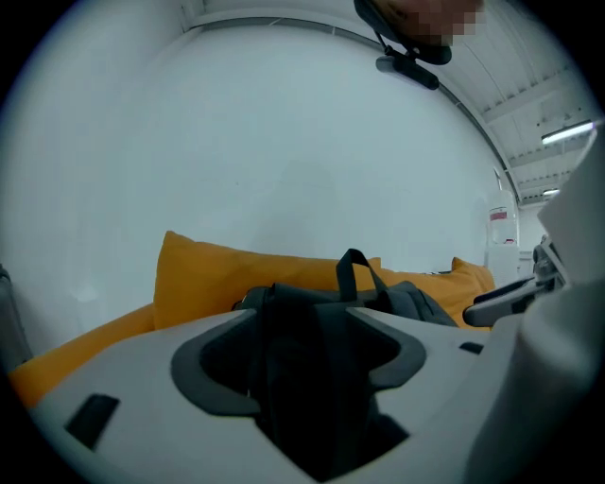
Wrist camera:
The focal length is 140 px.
**Depth estimate for the white wall seen at (285, 143), please. Report lengths in millimeters. Roughly is fine.**
about 454mm

**Distance from camera: which is greater, the spot at (245, 287) or the spot at (313, 190)?**
the spot at (313, 190)

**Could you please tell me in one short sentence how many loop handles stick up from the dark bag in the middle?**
There is one loop handle sticking up.

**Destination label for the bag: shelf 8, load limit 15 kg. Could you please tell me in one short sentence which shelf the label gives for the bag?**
The label says the bag goes on shelf 8.

**distance camera the spot at (272, 182)
Report lengths in millimeters. Roughly is fine.**
about 442mm

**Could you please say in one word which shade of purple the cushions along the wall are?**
Orange

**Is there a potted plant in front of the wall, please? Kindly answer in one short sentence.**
No, there is no potted plant in front of the wall.

